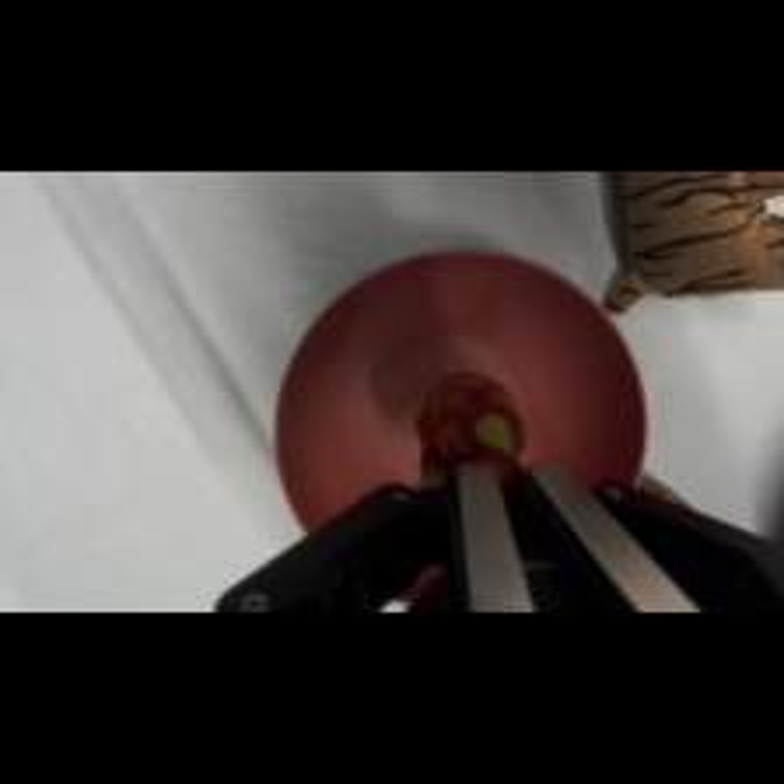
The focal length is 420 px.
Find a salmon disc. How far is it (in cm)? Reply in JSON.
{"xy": [358, 376], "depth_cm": 24.4}
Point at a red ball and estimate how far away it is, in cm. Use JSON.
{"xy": [470, 418], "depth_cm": 14.2}
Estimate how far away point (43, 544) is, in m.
0.271
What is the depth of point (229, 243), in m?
0.240
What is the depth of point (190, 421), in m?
0.258
